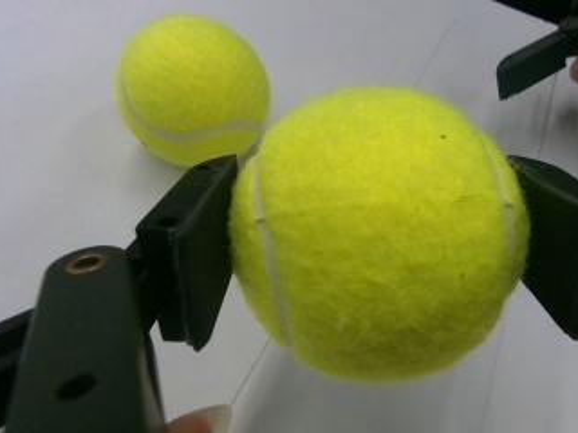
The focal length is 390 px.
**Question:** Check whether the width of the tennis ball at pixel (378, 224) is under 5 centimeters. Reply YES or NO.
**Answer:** NO

